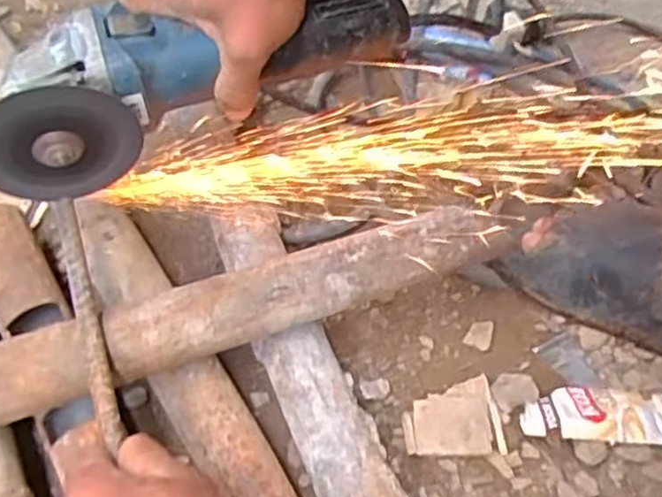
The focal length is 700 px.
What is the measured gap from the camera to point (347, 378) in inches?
18.99

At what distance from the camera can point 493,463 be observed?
0.503 metres

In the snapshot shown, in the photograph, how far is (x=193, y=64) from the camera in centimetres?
43.3

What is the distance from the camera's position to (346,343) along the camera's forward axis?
1.789 feet

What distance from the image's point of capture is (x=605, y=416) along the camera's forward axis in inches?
20.61

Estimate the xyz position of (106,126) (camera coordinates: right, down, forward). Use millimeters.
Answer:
(-133, -73, 410)

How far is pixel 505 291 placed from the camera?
0.593 m

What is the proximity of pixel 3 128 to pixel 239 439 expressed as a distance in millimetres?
231

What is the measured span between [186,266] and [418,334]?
19.4 cm

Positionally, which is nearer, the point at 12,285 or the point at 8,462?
the point at 8,462

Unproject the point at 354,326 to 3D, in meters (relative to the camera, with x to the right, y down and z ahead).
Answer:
(0.018, 0.061, 0.556)

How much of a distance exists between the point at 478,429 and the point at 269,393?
151mm

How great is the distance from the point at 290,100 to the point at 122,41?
0.691ft

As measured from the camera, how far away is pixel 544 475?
1.670 ft

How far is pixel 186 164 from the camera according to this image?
48.4 cm

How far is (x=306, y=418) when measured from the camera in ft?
1.502

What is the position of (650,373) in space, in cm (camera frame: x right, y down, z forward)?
(25.0, 9.7, 56.6)

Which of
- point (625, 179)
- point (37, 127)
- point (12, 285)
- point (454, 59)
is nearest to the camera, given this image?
point (37, 127)

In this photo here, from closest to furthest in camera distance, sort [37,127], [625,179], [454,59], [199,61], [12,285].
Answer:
[37,127] < [199,61] < [12,285] < [625,179] < [454,59]

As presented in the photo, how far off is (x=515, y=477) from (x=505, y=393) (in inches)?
2.31

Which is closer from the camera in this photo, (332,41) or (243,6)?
(243,6)

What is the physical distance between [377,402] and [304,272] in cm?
12.8

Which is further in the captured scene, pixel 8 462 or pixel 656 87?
pixel 656 87
